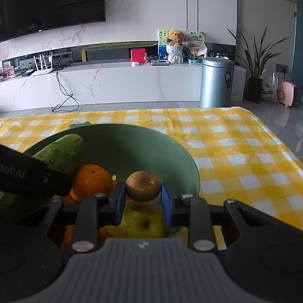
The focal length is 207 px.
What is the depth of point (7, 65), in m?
1.766
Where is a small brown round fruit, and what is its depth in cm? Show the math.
Location: (143, 186)
Opposite edges: (143, 171), (143, 202)
Span in the image = 202 − 171 = 31 px
Real span ≈ 2.2 cm
Depth = focal length × real span ÷ span in the image = 207 × 2.2 ÷ 31 = 14.7 cm
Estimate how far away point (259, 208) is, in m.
0.228
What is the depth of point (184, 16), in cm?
159.6
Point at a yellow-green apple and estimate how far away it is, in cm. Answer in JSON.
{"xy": [144, 223], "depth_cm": 15.6}
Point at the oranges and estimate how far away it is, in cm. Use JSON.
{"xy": [92, 179], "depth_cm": 19.6}
